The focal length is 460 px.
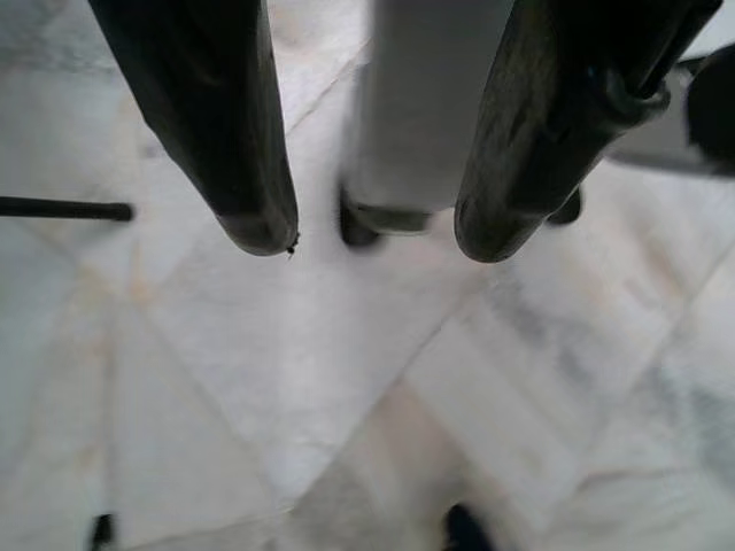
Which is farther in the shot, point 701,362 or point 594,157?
point 701,362

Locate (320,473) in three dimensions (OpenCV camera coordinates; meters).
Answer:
(-0.062, 0.258, 0.608)

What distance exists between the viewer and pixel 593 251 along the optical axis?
25.00 inches

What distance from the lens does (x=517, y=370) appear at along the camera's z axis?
62.9cm

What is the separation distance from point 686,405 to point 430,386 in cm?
38.4

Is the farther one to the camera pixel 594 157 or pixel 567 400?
pixel 567 400

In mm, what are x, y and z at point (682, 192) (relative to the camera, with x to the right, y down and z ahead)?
(452, -128, 645)

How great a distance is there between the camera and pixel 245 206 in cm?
7.5

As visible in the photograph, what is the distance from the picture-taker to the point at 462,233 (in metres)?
0.10

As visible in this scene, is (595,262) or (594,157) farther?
(595,262)

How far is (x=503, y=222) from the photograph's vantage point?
0.274ft

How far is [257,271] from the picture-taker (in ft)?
1.95

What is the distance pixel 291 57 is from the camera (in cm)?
58.9

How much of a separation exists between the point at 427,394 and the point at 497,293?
16.8 centimetres

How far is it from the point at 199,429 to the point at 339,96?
47.5 cm

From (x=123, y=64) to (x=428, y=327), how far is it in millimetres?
573

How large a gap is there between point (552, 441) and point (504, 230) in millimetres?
643

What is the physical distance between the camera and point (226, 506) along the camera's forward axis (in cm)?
59.9

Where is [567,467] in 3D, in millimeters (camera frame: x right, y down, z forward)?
(285, 265, 640)

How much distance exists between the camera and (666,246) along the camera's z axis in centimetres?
64.6

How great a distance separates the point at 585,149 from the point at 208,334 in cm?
58.6
